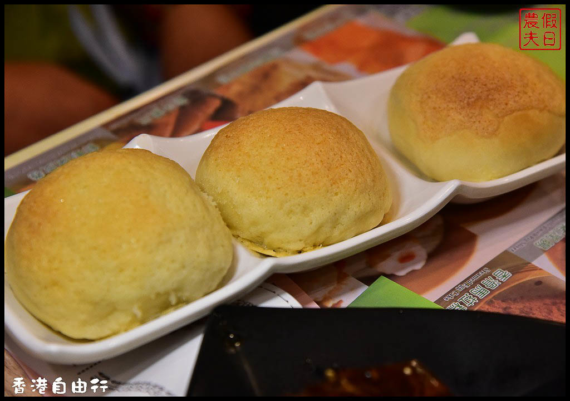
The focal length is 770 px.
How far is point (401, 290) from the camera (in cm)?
28.1
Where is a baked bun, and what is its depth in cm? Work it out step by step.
Position in the image: (114, 243)
Edge pixels: (6, 268), (220, 219)
Size in pixels = √((220 − 6)² + (268 − 219)²) = 220 px
Actual size ≈ 7.0 cm
Depth = focal length × actual size / size in pixels = 770 × 7.0 / 220 = 24.5 cm
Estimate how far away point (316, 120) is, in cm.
28.5
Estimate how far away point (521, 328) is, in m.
0.246
